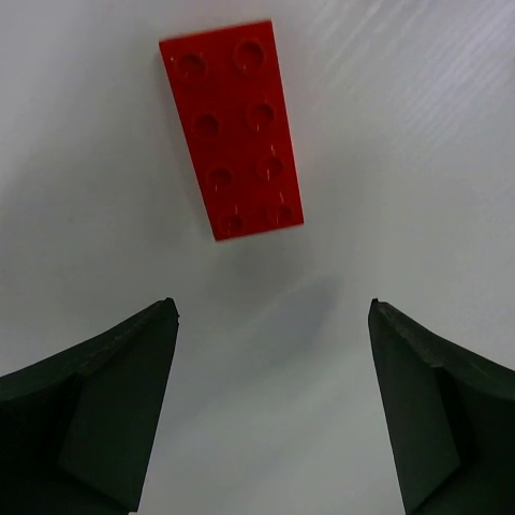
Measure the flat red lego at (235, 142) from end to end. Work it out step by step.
Real size ≈ 6.3 cm
Edge pixels: (215, 31), (253, 234)
Size in the image = sqrt((253 - 215)^2 + (234 - 31)^2) = 207 px
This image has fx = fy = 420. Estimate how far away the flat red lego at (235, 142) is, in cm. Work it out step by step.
Depth = focal length * real size / size in the image = 420 * 6.3 / 207 = 12.8 cm
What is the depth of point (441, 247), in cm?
17.9
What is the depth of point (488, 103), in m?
0.15
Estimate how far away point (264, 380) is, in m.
0.21
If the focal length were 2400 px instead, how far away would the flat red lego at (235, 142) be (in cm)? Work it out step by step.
Depth = focal length * real size / size in the image = 2400 * 6.3 / 207 = 73.0 cm
